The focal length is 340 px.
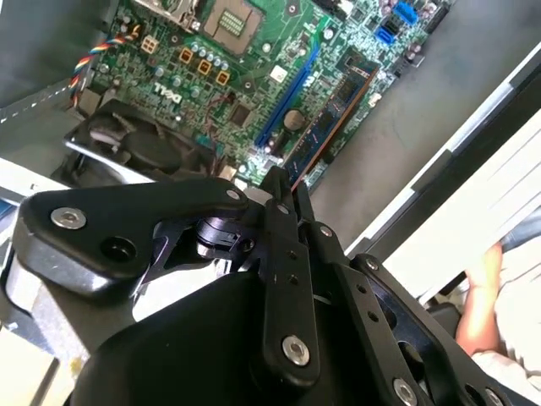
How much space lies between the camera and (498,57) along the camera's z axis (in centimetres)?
22.9

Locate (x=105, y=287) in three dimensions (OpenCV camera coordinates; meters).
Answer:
(-0.032, 0.017, 0.065)

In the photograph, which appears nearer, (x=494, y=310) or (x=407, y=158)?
(x=407, y=158)

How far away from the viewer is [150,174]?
217 millimetres

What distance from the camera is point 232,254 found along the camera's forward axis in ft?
0.364

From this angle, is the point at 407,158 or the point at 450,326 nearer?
the point at 407,158

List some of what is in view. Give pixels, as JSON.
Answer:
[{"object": "ram", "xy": [327, 122]}]

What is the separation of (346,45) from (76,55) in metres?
0.232

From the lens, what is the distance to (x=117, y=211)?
79 millimetres

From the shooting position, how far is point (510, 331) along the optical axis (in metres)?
0.785

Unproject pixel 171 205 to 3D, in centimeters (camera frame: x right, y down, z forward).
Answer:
(-2.7, 0.1, 9.0)

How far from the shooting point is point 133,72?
1.002ft

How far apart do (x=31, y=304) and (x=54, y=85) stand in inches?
9.51

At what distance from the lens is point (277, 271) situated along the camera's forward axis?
83mm

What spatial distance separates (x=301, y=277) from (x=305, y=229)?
0.143 feet

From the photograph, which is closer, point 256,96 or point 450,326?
point 256,96

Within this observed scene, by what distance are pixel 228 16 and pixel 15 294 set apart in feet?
0.924

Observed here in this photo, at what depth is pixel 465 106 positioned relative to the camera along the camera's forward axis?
0.238 metres
